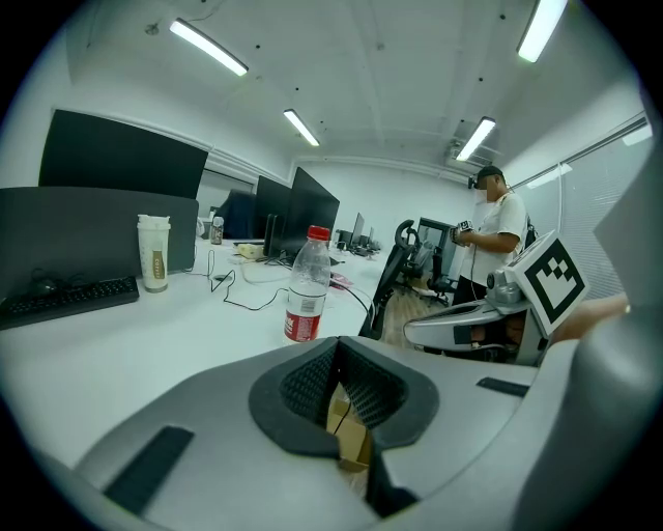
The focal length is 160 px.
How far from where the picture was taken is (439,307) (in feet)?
9.062

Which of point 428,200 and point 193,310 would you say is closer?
point 193,310

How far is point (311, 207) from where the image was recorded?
0.801 metres

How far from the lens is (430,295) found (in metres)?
3.187

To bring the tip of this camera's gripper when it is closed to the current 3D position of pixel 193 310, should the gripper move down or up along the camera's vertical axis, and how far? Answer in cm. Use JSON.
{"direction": "down", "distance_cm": 5.7}

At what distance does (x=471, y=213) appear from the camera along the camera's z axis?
9.695ft

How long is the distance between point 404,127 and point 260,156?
3.256m

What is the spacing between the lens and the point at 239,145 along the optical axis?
2492mm

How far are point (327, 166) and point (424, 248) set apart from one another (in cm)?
333.2

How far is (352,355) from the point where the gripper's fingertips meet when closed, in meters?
0.025

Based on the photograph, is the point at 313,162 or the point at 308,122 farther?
the point at 313,162

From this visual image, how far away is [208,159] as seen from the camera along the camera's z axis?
2.163m

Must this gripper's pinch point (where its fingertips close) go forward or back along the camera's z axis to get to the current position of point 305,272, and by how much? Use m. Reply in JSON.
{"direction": "forward", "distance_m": 0.120}

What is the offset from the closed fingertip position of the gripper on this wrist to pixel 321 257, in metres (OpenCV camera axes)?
(-0.026, -0.061, 0.131)

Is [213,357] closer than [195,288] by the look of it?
Yes

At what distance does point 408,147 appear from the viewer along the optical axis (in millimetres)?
3110

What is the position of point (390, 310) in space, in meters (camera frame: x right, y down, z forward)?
(0.874, 0.738, 2.285)

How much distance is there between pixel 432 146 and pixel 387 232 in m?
2.399

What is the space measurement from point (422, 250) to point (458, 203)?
149.4cm

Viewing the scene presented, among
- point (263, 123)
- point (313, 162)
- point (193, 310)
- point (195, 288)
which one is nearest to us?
point (193, 310)

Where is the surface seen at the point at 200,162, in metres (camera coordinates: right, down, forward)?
(-0.543, -0.412, 0.459)

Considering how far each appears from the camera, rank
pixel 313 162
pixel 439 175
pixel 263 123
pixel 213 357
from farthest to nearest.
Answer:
1. pixel 313 162
2. pixel 439 175
3. pixel 263 123
4. pixel 213 357

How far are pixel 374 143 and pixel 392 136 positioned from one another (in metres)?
0.540

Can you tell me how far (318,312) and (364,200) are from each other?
3.974m

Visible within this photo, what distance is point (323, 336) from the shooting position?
1.090 ft

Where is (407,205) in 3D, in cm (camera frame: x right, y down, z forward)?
(180.1, -138.4, 347.5)

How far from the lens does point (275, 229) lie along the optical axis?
806 millimetres
